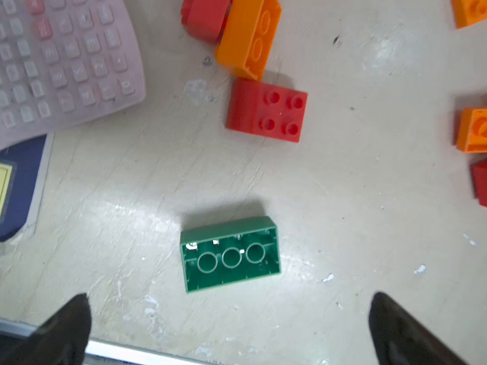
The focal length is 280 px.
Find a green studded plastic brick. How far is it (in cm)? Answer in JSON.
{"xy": [229, 253], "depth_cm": 19.2}
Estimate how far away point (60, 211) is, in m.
0.187
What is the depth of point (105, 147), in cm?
18.7
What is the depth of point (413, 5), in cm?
21.1
